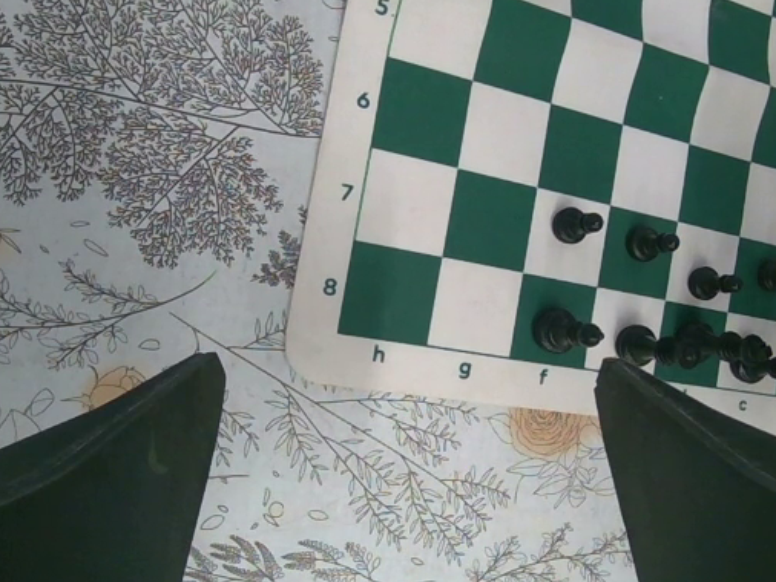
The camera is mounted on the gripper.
<question>State the lateral offset of the chessboard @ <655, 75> with respect to the gripper tips.</question>
<answer>right: 4.3 inches</answer>
<question>The black pawn @ <574, 224>, relative to the gripper: left side or right side?</question>
<answer>right</answer>
<question>Robot self-check: advance 3 inches in gripper direction; still short of the black pawn @ <574, 224>? Return a boolean.</question>
<answer>true</answer>
<question>How far does the TCP still need to travel forward to reach the level of the chessboard?</question>
<answer>7.3 inches</answer>
